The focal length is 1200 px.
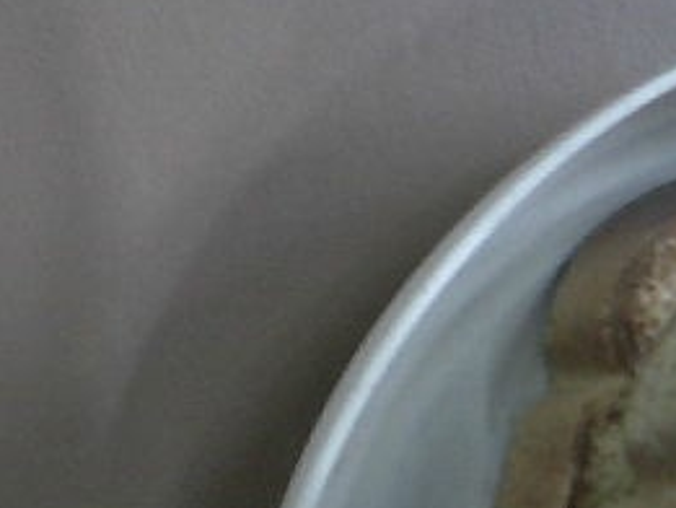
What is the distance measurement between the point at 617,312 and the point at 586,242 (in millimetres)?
15

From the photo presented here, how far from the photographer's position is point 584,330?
16.8 cm

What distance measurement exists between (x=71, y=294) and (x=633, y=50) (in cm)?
9.2

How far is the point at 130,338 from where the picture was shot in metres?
0.160

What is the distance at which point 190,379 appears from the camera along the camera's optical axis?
6.47 inches

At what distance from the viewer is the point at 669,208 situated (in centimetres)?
17.0

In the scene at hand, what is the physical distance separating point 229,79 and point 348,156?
0.068 ft

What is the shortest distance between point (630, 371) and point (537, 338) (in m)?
0.021

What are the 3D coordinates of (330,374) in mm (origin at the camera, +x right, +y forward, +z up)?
(-1, 173, -17)

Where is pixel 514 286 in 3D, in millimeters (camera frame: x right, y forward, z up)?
(24, 174, -4)

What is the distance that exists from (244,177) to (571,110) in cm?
5.2

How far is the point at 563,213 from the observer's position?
175 mm

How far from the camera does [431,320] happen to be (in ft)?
0.544

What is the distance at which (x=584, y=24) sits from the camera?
18.3cm

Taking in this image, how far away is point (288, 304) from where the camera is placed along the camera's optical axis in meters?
0.169

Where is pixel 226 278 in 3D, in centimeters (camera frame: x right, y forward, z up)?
(-1.5, 16.5, -0.3)

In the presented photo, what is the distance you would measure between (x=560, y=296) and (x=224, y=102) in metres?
0.054

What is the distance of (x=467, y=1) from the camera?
0.175 metres
